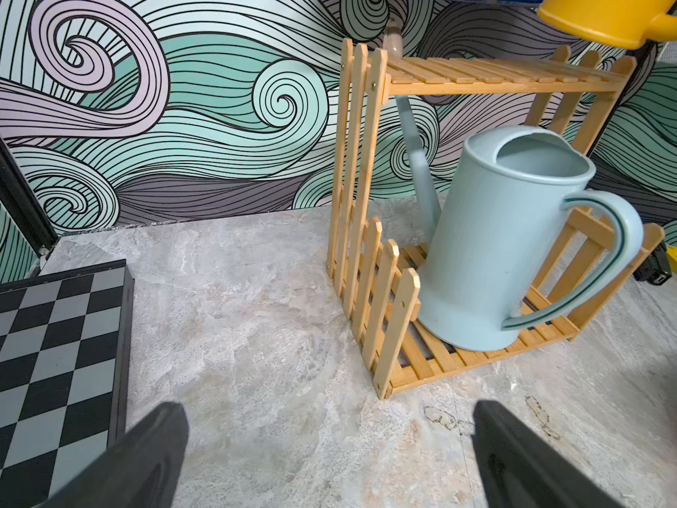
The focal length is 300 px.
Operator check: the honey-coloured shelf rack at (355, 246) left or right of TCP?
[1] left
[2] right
[2]
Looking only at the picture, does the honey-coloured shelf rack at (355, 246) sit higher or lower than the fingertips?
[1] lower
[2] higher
[2]
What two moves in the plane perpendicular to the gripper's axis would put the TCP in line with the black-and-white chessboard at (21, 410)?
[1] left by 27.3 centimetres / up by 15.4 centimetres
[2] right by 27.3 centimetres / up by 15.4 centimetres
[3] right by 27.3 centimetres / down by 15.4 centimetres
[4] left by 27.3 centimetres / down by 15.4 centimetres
[4]
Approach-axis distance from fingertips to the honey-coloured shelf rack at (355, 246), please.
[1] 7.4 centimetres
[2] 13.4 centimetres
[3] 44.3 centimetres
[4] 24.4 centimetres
[4]
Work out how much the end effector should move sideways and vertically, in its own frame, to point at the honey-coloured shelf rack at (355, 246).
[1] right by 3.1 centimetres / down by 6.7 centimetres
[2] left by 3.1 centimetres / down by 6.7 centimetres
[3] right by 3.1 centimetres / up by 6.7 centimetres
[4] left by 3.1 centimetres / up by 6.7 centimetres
[1]
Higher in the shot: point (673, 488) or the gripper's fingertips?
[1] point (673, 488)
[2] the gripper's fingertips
[2]
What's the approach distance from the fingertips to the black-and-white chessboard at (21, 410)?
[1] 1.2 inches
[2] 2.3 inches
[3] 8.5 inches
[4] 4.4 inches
[4]
